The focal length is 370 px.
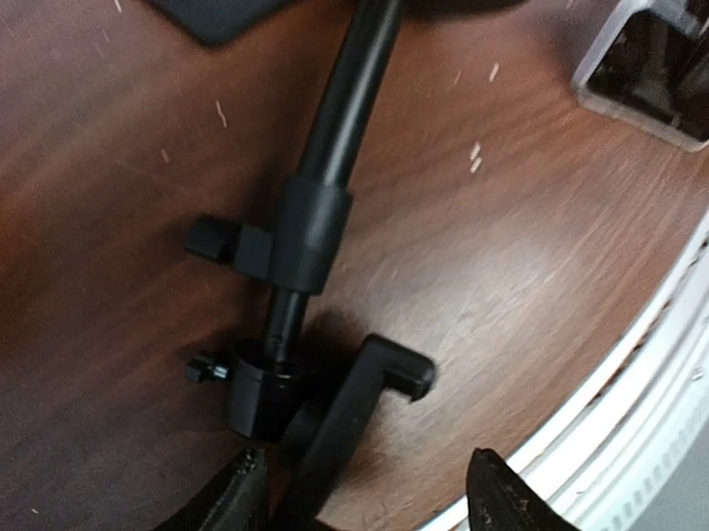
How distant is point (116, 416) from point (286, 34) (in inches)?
6.79

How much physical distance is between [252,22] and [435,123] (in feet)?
0.306

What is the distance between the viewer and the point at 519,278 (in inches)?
6.07

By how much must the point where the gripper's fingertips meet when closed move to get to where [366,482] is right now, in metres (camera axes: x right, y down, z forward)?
(0.000, 0.030, 0.041)

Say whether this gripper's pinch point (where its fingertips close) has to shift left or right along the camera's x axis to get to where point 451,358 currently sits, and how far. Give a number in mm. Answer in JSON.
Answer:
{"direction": "right", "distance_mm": 34}

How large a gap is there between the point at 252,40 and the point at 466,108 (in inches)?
3.97

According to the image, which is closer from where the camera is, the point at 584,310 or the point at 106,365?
the point at 106,365

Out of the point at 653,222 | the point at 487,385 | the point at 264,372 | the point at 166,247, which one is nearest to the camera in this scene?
the point at 264,372

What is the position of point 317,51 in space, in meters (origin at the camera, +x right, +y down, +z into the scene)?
(-0.020, -0.097, 0.140)

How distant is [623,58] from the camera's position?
0.150 metres

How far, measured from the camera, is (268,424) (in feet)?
0.347

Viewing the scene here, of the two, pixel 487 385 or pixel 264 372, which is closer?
pixel 264 372

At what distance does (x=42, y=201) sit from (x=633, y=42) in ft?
0.972

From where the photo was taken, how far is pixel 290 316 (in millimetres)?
107

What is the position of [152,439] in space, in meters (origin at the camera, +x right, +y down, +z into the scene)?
(-0.081, 0.062, 0.117)

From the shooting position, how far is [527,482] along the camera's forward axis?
0.495ft

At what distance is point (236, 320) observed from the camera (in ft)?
0.419

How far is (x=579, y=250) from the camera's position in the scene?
0.538ft

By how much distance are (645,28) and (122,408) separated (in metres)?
0.303

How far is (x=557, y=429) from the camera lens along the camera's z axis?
0.156m

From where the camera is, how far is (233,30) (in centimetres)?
12.8

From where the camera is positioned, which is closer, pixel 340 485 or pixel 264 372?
pixel 264 372

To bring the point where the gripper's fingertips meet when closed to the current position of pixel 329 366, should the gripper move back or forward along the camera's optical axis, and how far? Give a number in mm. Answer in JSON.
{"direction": "forward", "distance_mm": 41}

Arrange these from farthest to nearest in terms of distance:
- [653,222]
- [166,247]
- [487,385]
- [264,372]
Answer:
[653,222] → [487,385] → [166,247] → [264,372]

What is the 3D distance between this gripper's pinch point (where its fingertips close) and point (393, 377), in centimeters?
2.8

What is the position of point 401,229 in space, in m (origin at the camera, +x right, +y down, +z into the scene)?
(0.015, -0.018, 0.143)
